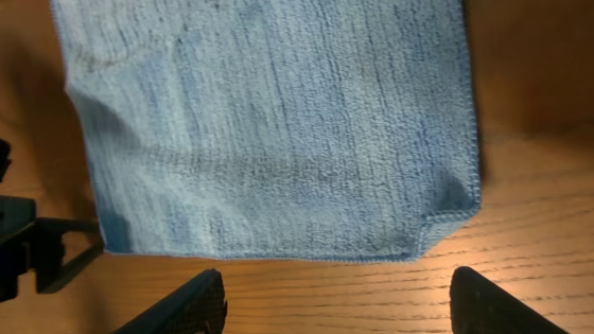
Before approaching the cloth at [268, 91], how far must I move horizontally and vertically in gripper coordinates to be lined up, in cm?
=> 3.8 left; 2.9 up
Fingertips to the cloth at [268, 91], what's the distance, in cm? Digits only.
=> 13.5
